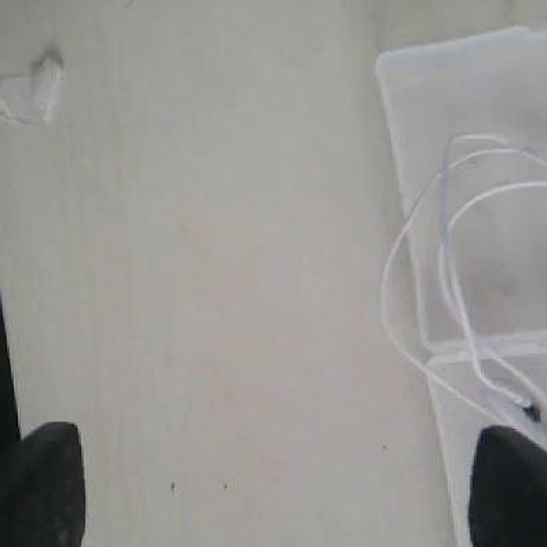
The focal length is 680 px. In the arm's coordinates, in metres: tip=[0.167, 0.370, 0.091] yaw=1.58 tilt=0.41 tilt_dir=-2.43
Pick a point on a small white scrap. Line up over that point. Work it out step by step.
Small white scrap: pixel (24, 98)
Where the gripper would land: (358, 369)
Gap right in the image ≈ -0.129 m
Gap up in the image ≈ 0.094 m
Image right, in the arm's axes = (cos(yaw), sin(yaw)) = (cos(1.58), sin(1.58)) = (-0.009, 1.000)
Image up, in the arm's axes = (-sin(yaw), cos(yaw)) = (-1.000, -0.009)
Move = gap right × image right + gap up × image up = -0.129 × (-0.009, 1.000) + 0.094 × (-1.000, -0.009) = (-0.093, -0.130) m
Goal = tip + move = (0.167, 0.370) + (-0.093, -0.130) = (0.074, 0.240) m
Length of the move = √((-0.093)² + (-0.130)²) = 0.160 m
Lined up before moving (within 0.02 m)? 0.160 ≥ 0.02, so no
